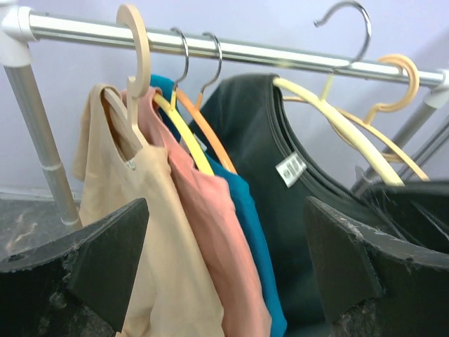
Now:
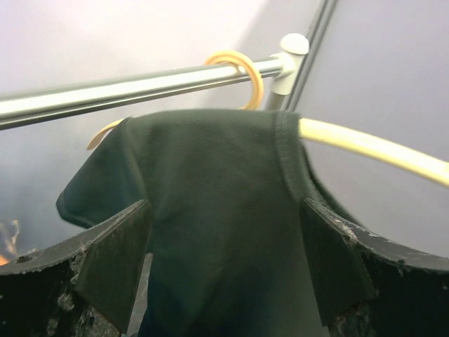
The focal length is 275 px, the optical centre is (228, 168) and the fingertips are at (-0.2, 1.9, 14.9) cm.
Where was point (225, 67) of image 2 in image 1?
[392, 67]
